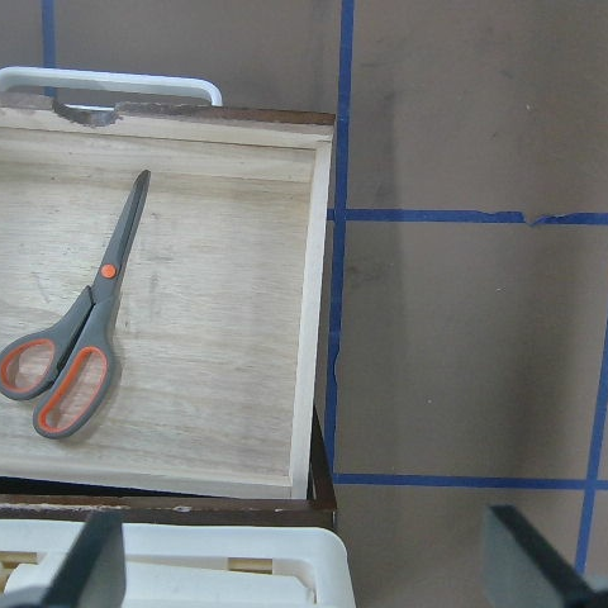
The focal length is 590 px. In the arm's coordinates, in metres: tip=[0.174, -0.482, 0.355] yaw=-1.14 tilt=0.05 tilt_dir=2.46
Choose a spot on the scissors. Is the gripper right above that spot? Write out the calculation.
Scissors: pixel (62, 361)
Where the gripper would land: (288, 345)
Offset right in the picture ≈ -0.157 m
Offset up in the picture ≈ -0.007 m
Picture right, in the arm's axes = (cos(yaw), sin(yaw)) = (cos(-1.14), sin(-1.14)) = (0.418, -0.909)
Picture up, in the arm's axes = (-sin(yaw), cos(yaw)) = (0.909, 0.418)
Move = offset right × picture right + offset up × picture up = -0.157 × (0.418, -0.909) + (-0.007) × (0.909, 0.418) = (-0.072, 0.140) m
Target = tip + move = (0.174, -0.482) + (-0.072, 0.140) = (0.102, -0.342) m
Distance to move = √((-0.072)² + 0.140²) = 0.157 m
Lined up (within 0.02 m)? 0.157 ≥ 0.02, so no
